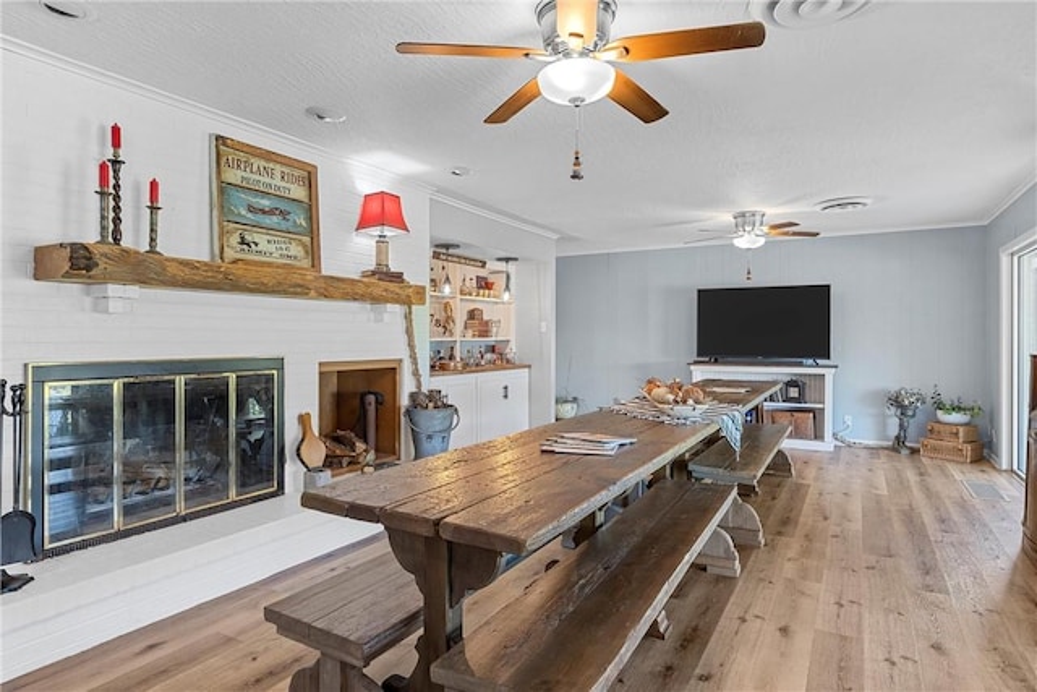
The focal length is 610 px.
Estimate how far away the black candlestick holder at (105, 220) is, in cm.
254.1
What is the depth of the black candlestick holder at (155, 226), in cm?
271.9
